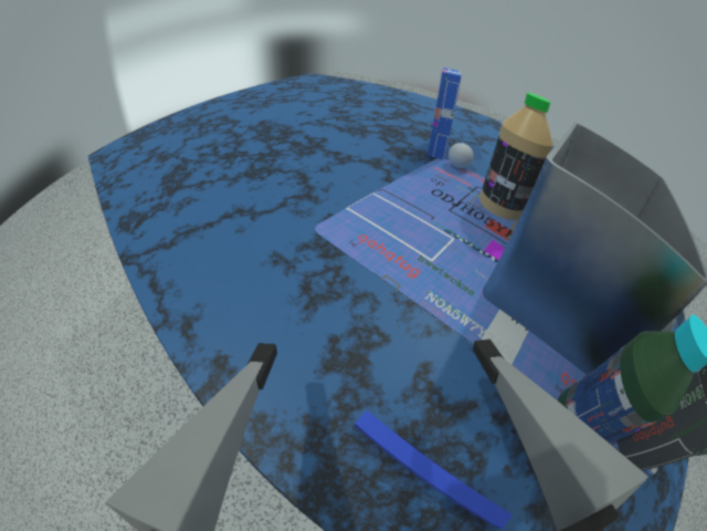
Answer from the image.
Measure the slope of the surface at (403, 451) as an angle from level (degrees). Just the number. 1
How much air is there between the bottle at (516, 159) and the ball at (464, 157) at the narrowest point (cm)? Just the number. 5.1
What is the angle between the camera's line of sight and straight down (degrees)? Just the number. 43
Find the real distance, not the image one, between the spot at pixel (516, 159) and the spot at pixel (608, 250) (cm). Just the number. 17.6
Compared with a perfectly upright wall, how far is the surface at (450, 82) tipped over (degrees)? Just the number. 0
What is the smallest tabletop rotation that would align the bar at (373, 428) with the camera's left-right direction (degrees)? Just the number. 43
